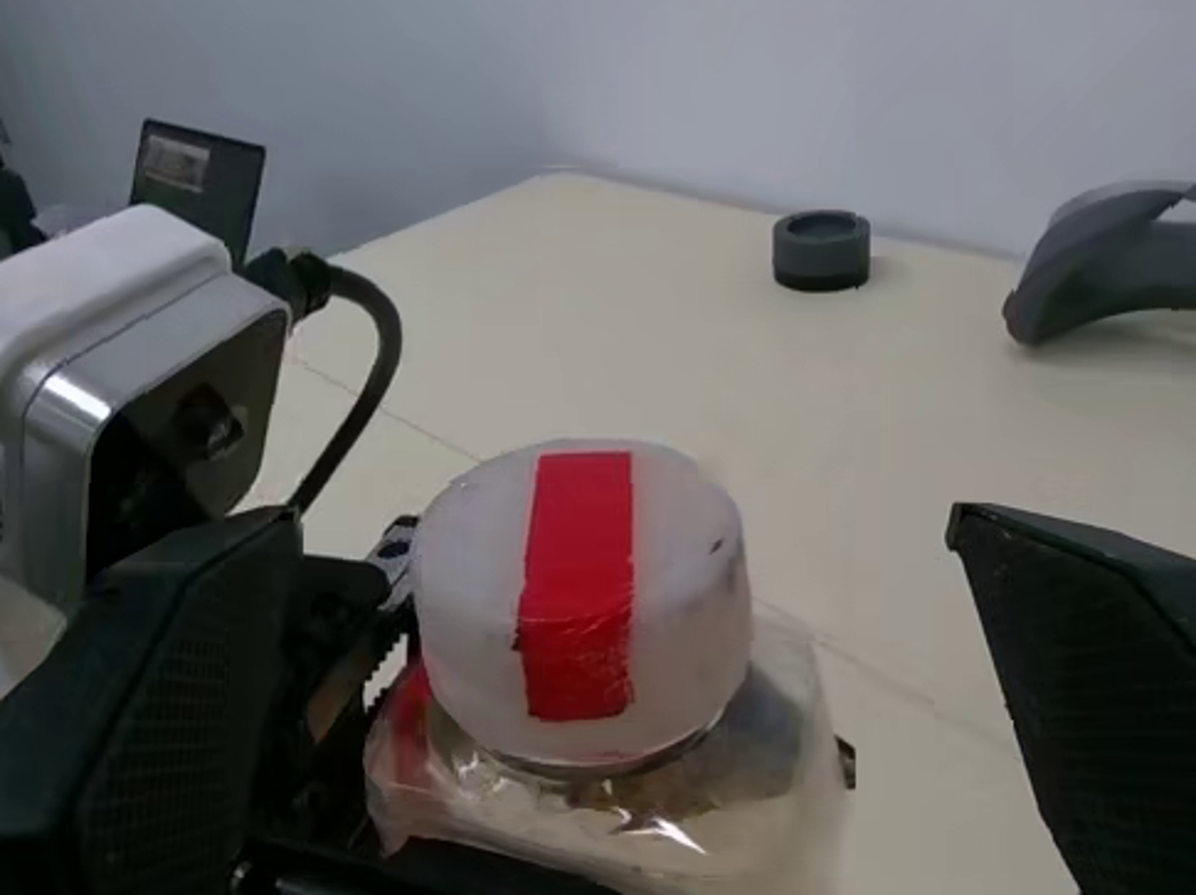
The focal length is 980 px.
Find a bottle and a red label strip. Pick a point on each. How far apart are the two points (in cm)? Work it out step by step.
Bottle: pixel (602, 721), depth ≈ 9.4 cm
Red label strip: pixel (575, 605), depth ≈ 9.0 cm
Difference in the image plane ≈ 1.2 cm
Depth difference = 9.4 − 9.0 = 0.4 cm
Distance = √(difference in the image plane² + depth difference²) = √(1.2² + 0.4²) = 1.3 cm
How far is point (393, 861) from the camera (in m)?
0.11
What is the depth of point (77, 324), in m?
0.12
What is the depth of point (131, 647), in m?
0.07
